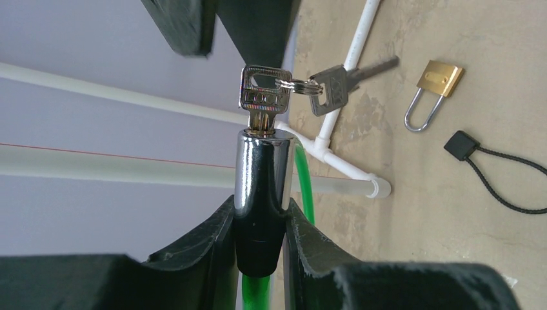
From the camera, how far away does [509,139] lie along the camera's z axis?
0.358 metres

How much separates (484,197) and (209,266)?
0.429 metres

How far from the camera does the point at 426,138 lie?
45.1 centimetres

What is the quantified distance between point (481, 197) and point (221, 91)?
22.90 inches

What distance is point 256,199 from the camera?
0.102 metres

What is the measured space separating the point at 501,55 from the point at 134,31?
66.8 cm

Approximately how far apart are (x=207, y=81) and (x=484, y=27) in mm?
555

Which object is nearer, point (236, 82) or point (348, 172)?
point (348, 172)

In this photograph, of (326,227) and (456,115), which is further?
(326,227)

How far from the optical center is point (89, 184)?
574 mm

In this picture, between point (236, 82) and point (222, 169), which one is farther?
point (236, 82)

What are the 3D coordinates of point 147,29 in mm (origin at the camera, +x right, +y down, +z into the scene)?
(-288, -283, 607)

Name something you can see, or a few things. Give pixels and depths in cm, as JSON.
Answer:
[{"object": "chrome cylinder", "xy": [260, 168], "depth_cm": 9.9}, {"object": "silver key", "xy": [263, 97], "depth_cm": 9.7}]

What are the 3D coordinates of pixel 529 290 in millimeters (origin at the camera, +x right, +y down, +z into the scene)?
(301, 159, 329)

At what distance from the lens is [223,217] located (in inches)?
4.24

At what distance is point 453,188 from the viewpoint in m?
0.409

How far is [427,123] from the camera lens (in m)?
0.448

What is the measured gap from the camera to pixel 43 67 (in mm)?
511
